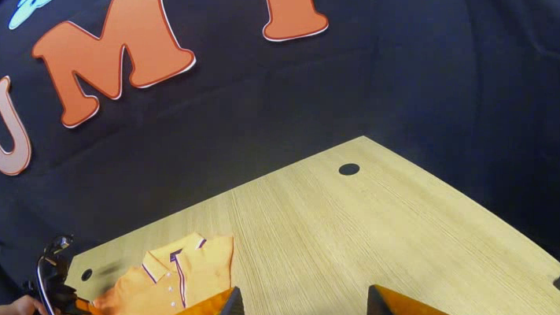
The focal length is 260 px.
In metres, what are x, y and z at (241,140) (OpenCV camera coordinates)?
(-0.097, -0.050, 0.638)

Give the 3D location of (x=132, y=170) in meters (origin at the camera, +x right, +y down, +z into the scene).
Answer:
(-0.379, 0.026, 0.570)

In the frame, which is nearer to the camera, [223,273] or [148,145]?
[223,273]

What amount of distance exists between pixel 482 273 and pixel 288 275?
0.315 m

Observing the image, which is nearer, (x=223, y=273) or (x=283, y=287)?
(x=283, y=287)

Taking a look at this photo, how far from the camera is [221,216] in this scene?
0.591 meters

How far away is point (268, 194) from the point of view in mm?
622

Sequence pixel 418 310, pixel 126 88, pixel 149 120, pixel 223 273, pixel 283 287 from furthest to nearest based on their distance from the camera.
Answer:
pixel 149 120 → pixel 126 88 → pixel 223 273 → pixel 283 287 → pixel 418 310

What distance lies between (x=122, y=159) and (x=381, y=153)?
683 millimetres

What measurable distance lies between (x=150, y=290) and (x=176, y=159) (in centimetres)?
35.8

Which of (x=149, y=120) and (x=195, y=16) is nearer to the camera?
(x=195, y=16)

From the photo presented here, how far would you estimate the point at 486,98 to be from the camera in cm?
46.3

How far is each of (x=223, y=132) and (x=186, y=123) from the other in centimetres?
9.6

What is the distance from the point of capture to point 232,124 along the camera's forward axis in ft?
1.990

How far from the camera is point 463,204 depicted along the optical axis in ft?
1.247

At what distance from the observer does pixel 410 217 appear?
0.406 meters

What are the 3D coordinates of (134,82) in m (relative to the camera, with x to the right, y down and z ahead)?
(-0.320, -0.196, 0.469)

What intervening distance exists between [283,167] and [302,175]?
3.17 inches

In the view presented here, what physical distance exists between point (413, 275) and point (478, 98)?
20.58 inches

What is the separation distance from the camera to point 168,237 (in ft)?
1.856

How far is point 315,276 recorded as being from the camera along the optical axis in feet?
1.173

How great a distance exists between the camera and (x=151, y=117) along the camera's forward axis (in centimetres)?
52.7

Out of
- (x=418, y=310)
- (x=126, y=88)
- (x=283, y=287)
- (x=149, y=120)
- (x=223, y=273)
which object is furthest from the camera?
(x=149, y=120)
